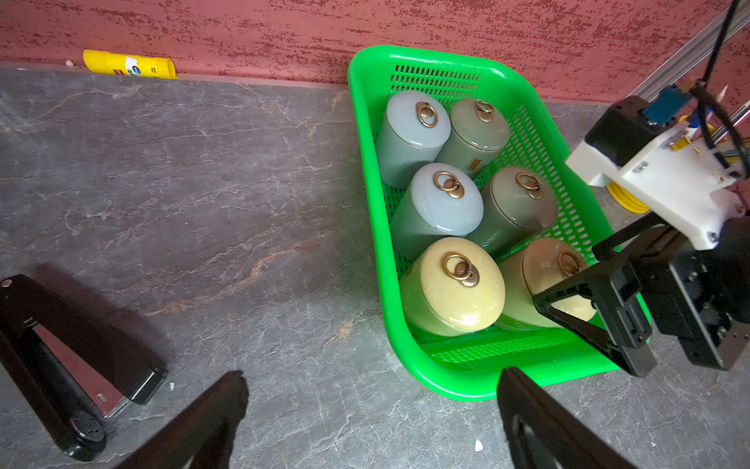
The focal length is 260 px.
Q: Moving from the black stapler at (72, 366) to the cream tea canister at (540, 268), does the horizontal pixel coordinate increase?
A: Yes
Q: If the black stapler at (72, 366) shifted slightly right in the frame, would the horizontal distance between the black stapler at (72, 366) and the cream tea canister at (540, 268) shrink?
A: Yes
